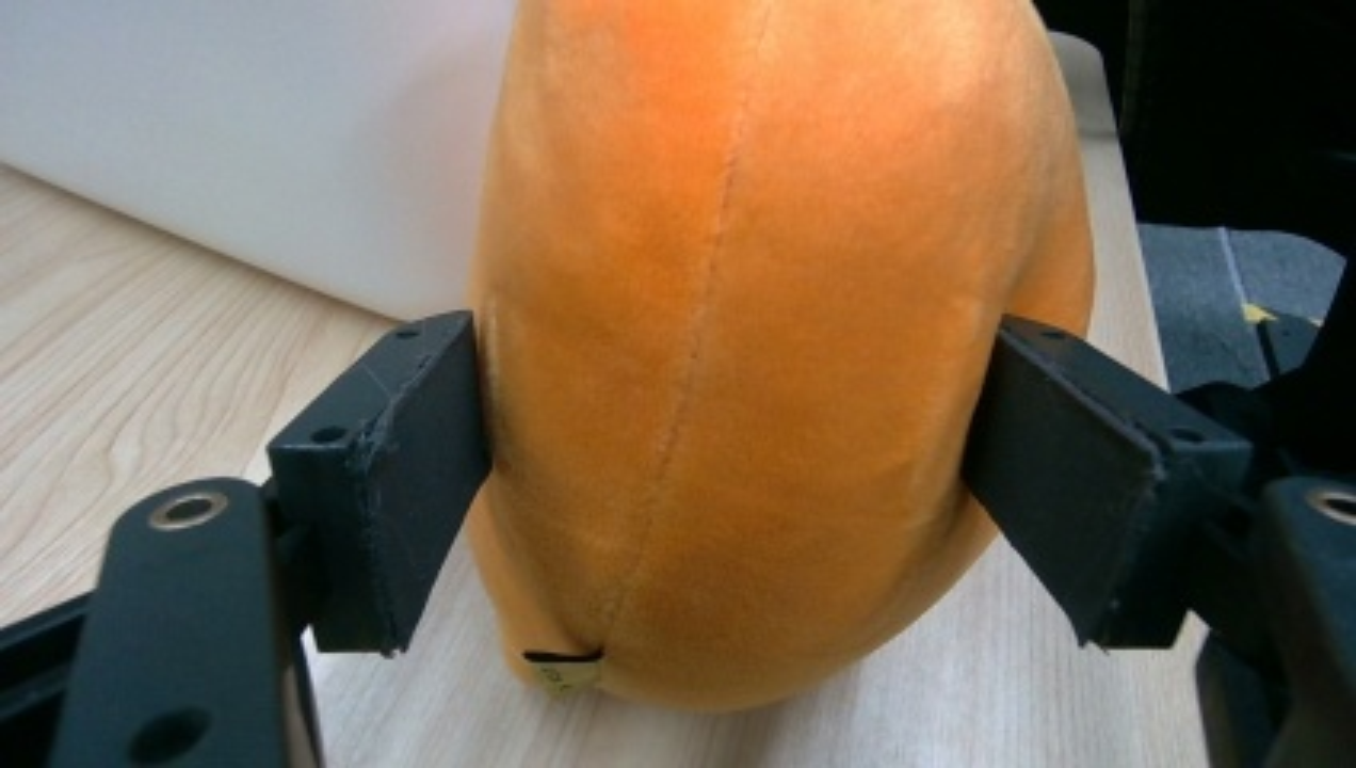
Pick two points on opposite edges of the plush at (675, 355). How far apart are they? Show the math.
Actual size ≈ 6.8 cm
Endpoints: (481, 355), (986, 355)
Apparent size = 986 − 481 = 505 px
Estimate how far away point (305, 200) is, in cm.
20.5
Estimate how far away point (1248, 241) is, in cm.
188.6
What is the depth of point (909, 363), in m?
0.085
